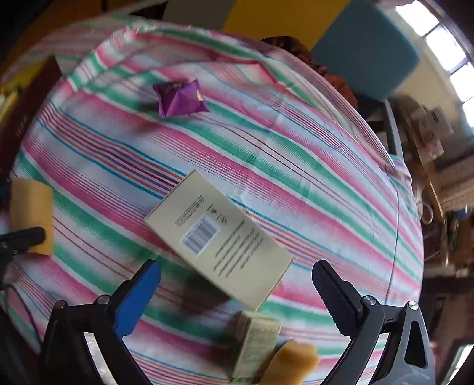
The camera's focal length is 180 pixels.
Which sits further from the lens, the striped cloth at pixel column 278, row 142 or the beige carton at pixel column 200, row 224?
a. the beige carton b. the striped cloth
b
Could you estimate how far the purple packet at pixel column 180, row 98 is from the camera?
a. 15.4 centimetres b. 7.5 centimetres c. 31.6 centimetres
a
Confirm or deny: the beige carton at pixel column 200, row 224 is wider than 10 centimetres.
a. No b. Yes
a
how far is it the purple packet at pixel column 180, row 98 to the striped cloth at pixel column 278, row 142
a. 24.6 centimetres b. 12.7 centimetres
b
